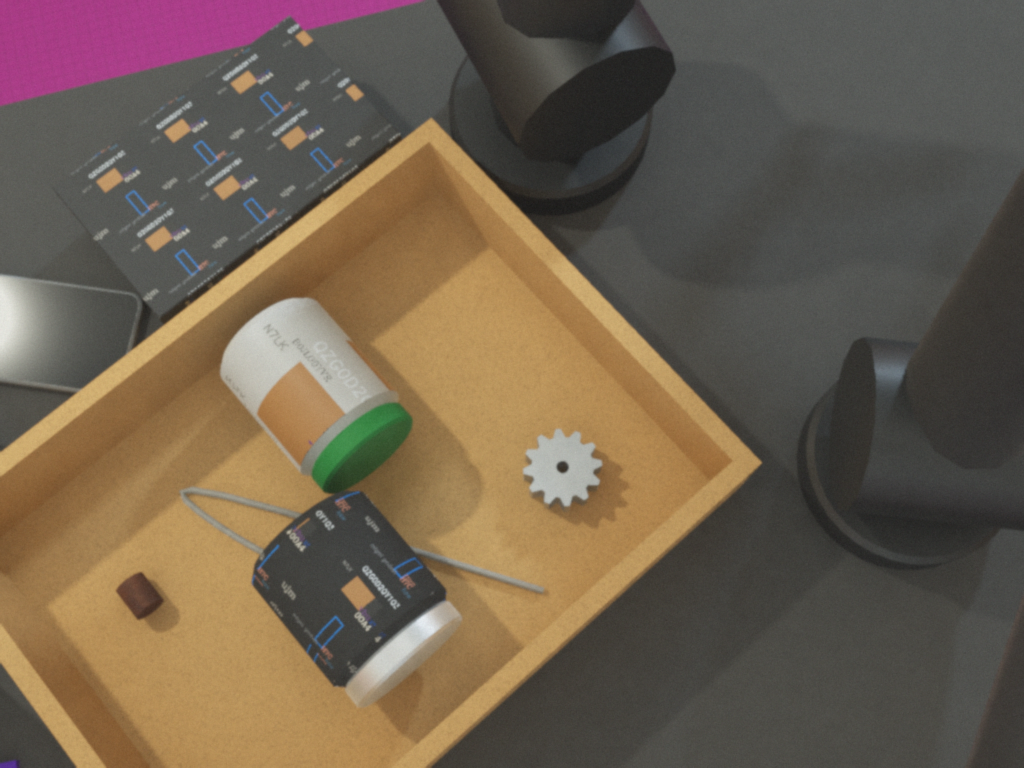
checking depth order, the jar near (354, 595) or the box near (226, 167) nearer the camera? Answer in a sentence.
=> Between the box near (226, 167) and the jar near (354, 595), the nearer to the camera turns out to be the jar.
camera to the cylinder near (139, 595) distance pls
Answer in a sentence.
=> From the look of it, the cylinder near (139, 595) is 71.3cm from the camera.
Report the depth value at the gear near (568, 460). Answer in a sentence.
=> The scene depth at the gear near (568, 460) is 73.0cm.
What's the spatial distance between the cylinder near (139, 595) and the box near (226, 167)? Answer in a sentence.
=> The distance of the cylinder near (139, 595) from the box near (226, 167) is about 27.5cm.
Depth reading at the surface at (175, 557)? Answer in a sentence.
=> The camera is separated from the surface at (175, 557) by 73.8cm.
